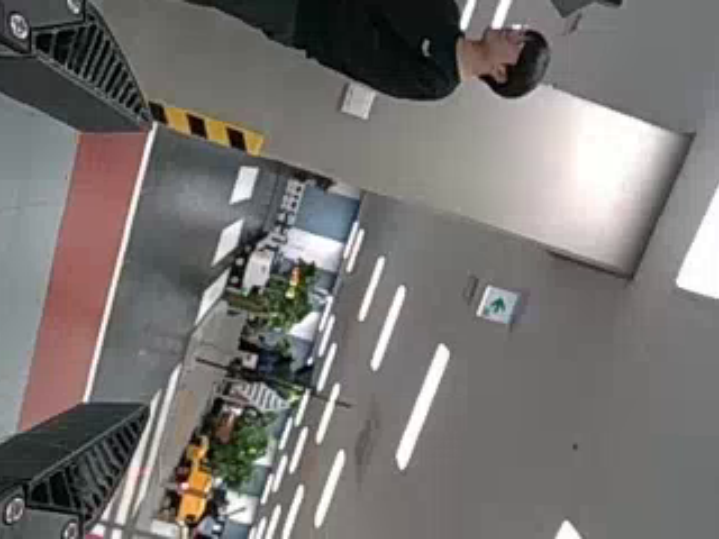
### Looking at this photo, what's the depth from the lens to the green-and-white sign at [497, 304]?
Looks like 337.9 centimetres.

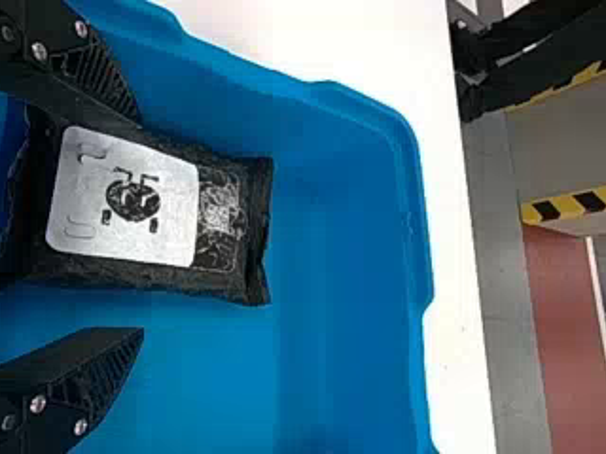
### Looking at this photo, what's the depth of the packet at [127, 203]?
Looks like 18.8 centimetres.

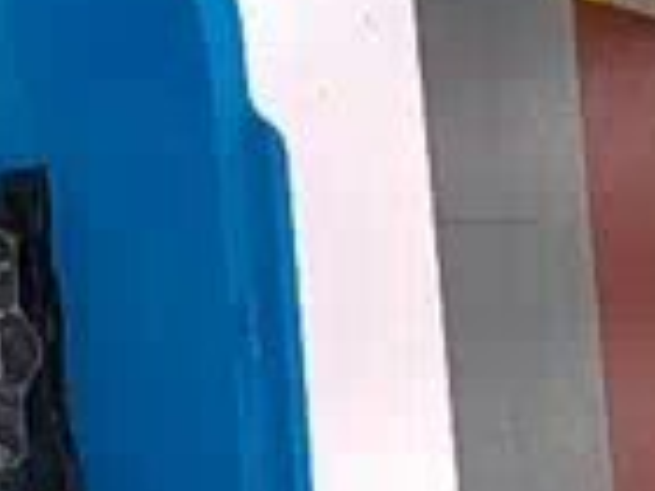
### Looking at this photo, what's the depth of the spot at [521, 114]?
Looks like 210.1 centimetres.

